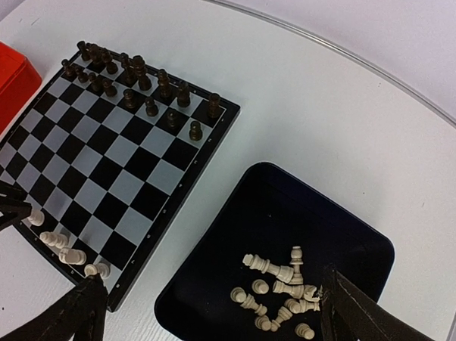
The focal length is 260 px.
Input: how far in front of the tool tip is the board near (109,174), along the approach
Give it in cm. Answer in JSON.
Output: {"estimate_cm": 18.7}
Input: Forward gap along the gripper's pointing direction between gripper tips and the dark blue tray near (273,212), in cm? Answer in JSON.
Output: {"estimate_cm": 16.6}
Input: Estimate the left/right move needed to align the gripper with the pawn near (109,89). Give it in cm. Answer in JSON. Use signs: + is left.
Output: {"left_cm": 13.2}
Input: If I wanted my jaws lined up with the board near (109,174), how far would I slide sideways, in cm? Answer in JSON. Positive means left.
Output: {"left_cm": 11.6}
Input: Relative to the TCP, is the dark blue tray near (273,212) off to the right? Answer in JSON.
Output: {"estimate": true}
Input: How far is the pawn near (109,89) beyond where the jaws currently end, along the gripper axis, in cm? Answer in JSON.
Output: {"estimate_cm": 26.5}
